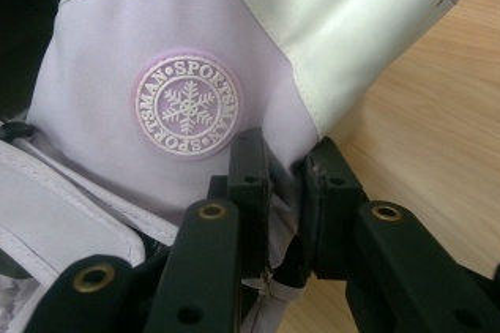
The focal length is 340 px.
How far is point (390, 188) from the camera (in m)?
0.254
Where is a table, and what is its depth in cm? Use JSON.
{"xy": [464, 127], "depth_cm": 26.1}
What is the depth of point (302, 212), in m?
0.093
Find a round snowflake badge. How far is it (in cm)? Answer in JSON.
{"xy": [185, 103], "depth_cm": 8.9}
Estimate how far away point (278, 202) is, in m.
0.095
